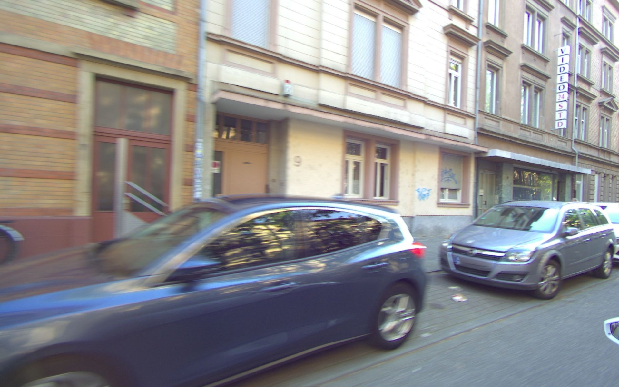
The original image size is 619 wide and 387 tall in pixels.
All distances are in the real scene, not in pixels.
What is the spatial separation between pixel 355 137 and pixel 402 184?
2.40 m

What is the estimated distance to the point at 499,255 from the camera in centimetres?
492

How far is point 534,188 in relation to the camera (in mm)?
17546

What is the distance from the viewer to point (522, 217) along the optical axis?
7538 millimetres

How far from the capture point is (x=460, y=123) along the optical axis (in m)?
12.7

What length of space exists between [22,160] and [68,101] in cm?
128

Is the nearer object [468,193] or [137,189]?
[137,189]

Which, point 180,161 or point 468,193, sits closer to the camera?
point 180,161

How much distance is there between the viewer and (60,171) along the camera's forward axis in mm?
5922

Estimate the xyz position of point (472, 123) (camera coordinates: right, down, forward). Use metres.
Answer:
(6.67, -2.87, 13.15)

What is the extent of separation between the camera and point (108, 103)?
6.45 meters

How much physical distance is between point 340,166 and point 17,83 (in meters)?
7.28

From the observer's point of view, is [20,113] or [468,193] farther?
[468,193]

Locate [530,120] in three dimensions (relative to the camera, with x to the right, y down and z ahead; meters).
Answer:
(11.57, -3.83, 16.79)

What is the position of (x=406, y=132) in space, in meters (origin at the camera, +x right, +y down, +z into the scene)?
(3.00, -1.94, 10.10)

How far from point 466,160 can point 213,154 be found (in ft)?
32.9

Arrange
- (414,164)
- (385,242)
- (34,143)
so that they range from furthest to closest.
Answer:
1. (414,164)
2. (34,143)
3. (385,242)

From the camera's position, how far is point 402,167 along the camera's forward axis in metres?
11.1

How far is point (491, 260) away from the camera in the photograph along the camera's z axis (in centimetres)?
493

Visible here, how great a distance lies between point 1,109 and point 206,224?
230 inches

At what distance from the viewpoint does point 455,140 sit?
11.5 m

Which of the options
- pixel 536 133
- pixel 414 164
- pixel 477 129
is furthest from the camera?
pixel 536 133

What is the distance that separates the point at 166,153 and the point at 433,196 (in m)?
9.16
